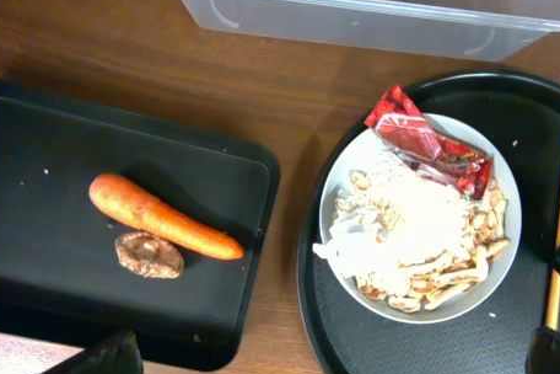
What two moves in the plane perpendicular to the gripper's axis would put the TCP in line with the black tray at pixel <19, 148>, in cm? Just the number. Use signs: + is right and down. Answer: -27.3, 2.9
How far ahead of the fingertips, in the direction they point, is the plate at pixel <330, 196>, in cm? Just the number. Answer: 25.1
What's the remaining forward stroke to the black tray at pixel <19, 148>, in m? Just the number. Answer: 0.255
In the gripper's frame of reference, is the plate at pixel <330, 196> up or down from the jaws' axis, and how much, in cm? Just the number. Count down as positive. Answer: 7.1
